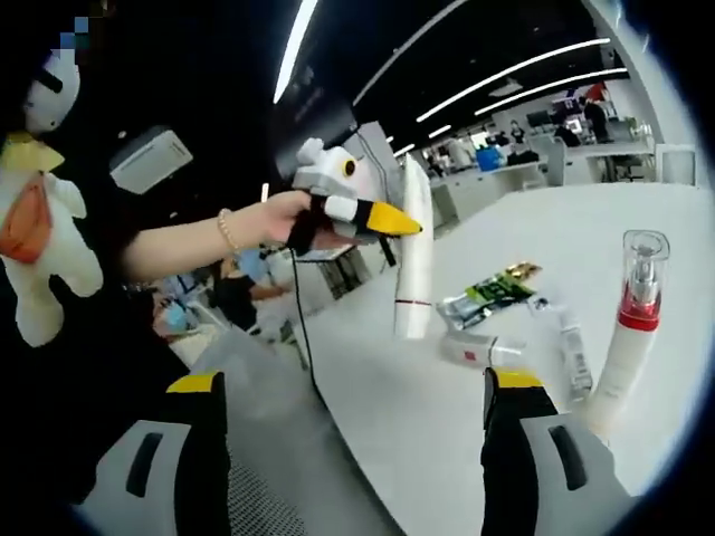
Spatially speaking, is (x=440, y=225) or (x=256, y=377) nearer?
(x=256, y=377)

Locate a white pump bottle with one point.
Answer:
[631,324]

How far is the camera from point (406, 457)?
0.599 ft

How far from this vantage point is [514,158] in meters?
1.96

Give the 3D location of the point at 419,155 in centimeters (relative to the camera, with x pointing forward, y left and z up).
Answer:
(493.2, -153.6, 266.0)

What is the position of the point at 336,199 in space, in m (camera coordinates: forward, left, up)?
(0.239, 0.018, 0.073)

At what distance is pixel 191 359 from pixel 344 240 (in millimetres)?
624

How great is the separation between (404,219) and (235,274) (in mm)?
1590

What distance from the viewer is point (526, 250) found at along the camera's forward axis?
1.441 feet

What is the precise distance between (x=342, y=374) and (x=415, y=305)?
23.6cm

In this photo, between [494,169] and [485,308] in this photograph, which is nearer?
[485,308]

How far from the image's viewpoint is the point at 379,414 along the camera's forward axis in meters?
0.26

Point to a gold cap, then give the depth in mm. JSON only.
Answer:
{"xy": [522, 270], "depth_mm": 381}

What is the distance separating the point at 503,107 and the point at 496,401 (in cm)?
617.6

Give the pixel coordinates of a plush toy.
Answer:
(36, 201)

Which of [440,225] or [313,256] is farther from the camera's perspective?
[440,225]

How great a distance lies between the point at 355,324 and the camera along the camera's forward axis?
1.696 ft

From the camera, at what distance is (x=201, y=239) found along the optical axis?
0.28 metres

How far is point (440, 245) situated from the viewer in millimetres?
754

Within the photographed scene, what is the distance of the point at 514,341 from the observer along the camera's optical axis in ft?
0.83
